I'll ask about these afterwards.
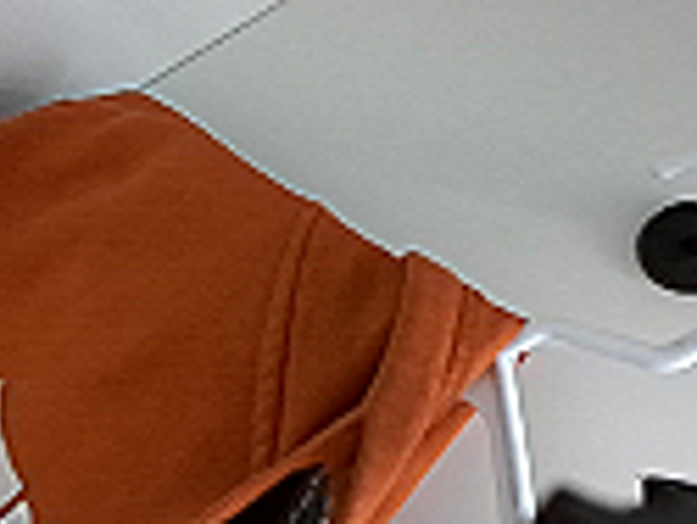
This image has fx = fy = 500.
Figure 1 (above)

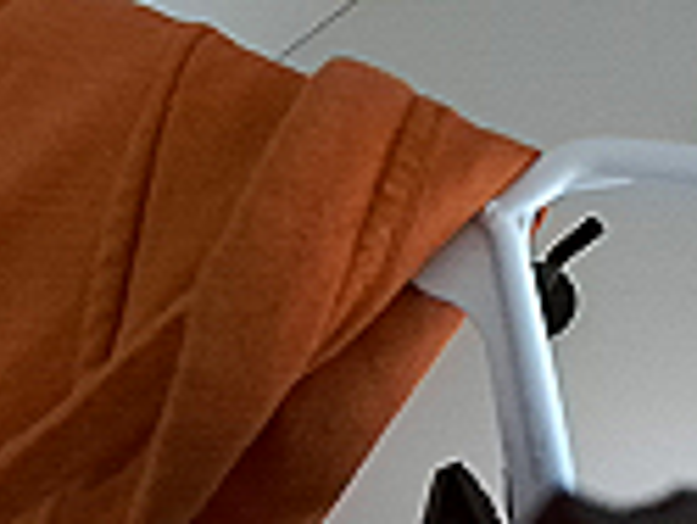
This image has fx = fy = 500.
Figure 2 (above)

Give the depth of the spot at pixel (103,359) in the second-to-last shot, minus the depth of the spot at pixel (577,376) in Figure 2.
-6 centimetres.
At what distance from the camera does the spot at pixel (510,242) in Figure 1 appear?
25 centimetres.
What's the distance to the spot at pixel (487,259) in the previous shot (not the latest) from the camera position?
25 centimetres.
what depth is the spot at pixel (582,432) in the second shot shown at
25 centimetres.
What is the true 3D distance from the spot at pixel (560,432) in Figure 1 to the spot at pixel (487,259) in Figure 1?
9 centimetres.
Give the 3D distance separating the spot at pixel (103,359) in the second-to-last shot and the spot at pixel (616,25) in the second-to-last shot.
30 centimetres.
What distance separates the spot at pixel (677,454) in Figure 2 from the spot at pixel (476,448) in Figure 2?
10 centimetres.
